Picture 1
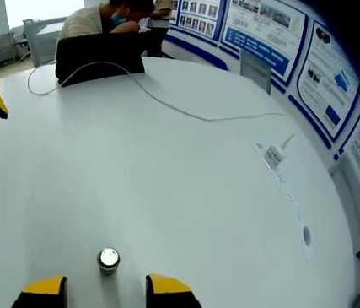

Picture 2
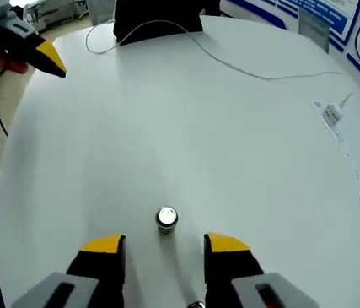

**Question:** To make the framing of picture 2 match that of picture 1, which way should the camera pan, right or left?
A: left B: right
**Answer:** B

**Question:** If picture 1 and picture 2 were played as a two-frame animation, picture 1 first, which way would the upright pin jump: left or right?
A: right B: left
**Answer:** A

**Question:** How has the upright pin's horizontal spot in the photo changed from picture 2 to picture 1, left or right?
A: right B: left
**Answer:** B

